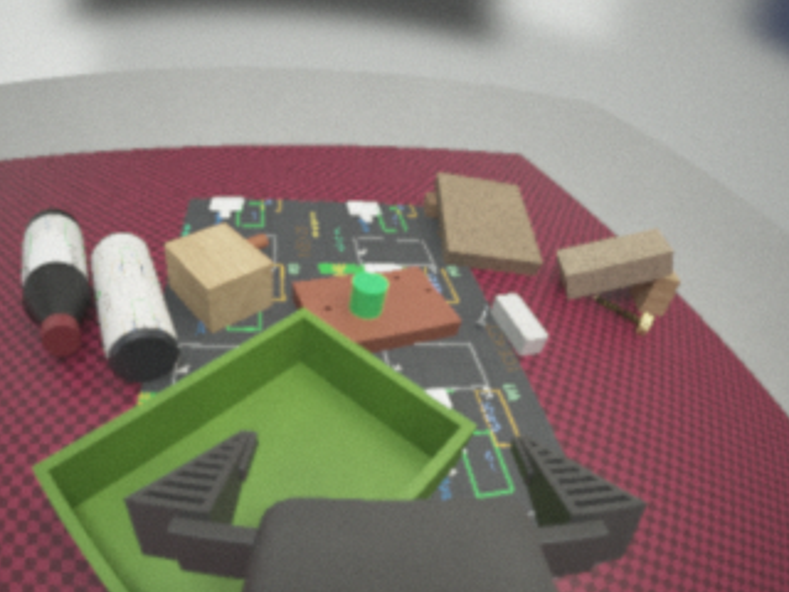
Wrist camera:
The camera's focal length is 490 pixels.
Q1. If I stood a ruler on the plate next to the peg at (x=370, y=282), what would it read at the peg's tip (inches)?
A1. 1.1 inches

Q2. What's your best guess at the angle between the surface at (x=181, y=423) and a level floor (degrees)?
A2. 89 degrees

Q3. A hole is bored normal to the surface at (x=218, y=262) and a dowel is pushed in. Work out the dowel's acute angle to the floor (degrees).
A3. 90 degrees

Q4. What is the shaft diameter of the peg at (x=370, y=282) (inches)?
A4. 1.1 inches

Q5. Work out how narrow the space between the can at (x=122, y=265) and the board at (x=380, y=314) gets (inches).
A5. 4.1 inches

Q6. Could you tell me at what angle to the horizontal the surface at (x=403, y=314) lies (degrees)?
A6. 0 degrees

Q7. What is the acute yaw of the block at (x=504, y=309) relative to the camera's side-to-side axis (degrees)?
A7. 71 degrees

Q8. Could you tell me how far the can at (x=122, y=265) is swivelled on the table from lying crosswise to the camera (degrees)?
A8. 57 degrees

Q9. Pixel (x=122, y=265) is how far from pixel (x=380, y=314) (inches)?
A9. 8.4 inches

